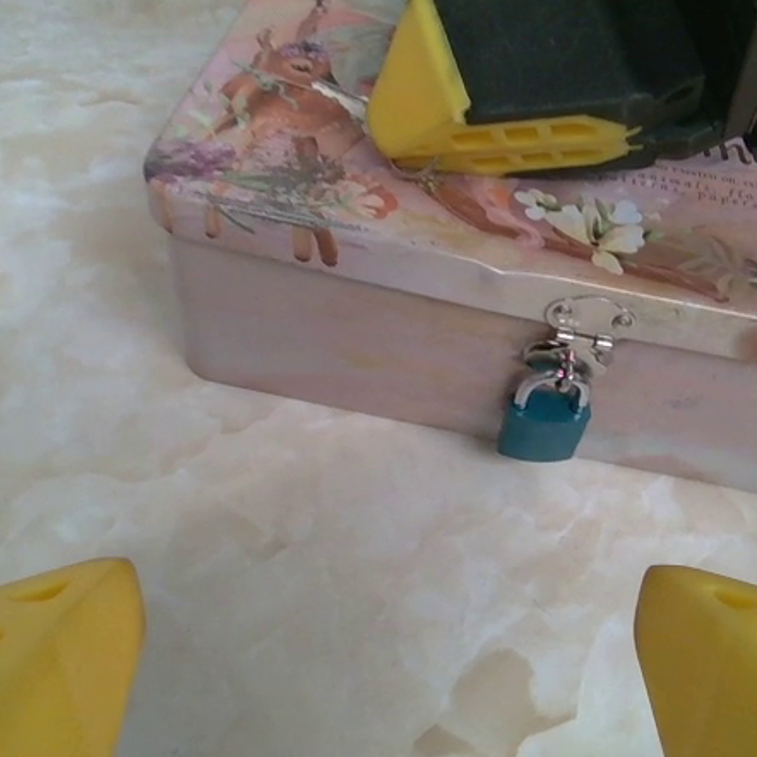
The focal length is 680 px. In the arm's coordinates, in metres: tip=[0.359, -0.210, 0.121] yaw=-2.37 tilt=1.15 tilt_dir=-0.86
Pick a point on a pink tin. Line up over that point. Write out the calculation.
Pink tin: pixel (343, 321)
Going straight down, the gripper lands at: (330, 739)
Offset right in the picture: about -0.006 m
Offset up in the picture: about 0.099 m
Picture right, in the arm's axes = (cos(yaw), sin(yaw)) = (cos(-2.37), sin(-2.37)) = (-0.717, -0.697)
Picture up, in the arm's axes = (-sin(yaw), cos(yaw)) = (0.697, -0.717)
Move = offset right * picture right + offset up * picture up = -0.006 * (-0.717, -0.697) + 0.099 * (0.697, -0.717) = (0.073, -0.067) m
New position = tip + move = (0.359, -0.210) + (0.073, -0.067) = (0.432, -0.277) m
Length of the move = sqrt(0.073^2 + (-0.067)^2) = 0.099 m
Lined up before moving (within 0.02 m)? 0.099 >= 0.02, so no
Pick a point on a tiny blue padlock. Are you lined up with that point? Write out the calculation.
Tiny blue padlock: pixel (547, 422)
Going straight down, the gripper lands at: (330, 739)
Offset right in the picture: about 0.058 m
Offset up in the picture: about 0.079 m
Picture right, in the arm's axes = (cos(yaw), sin(yaw)) = (cos(-2.37), sin(-2.37)) = (-0.717, -0.697)
Picture up, in the arm's axes = (-sin(yaw), cos(yaw)) = (0.697, -0.717)
Move = offset right * picture right + offset up * picture up = 0.058 * (-0.717, -0.697) + 0.079 * (0.697, -0.717) = (0.013, -0.097) m
New position = tip + move = (0.359, -0.210) + (0.013, -0.097) = (0.372, -0.307) m
Length of the move = sqrt(0.013^2 + (-0.097)^2) = 0.098 m
Lined up (within 0.02 m)? 0.098 >= 0.02, so no
